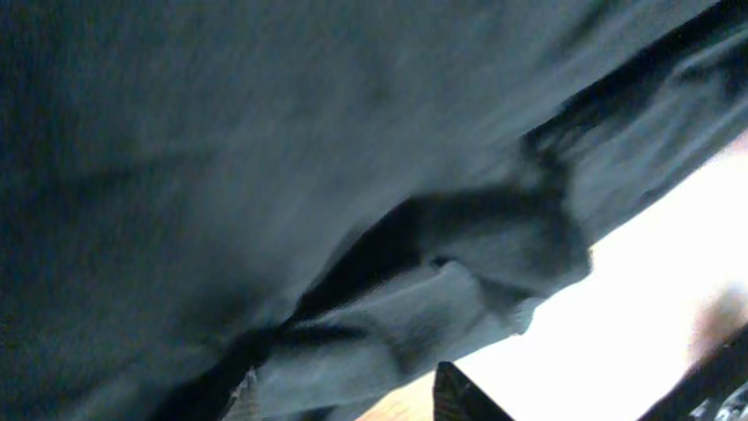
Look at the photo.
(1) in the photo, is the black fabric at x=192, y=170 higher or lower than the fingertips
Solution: Higher
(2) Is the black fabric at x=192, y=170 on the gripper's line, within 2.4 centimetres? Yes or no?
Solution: No
